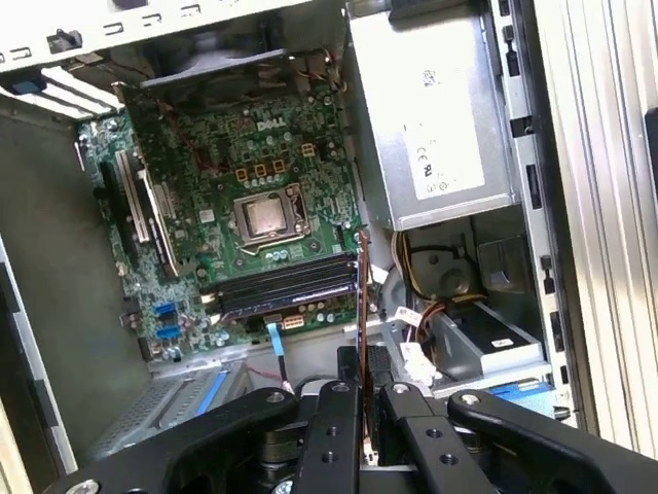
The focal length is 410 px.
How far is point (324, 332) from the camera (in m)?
0.421
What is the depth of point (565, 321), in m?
0.251
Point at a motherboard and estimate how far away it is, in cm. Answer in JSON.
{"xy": [229, 211], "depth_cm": 39.3}
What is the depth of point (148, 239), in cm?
38.1
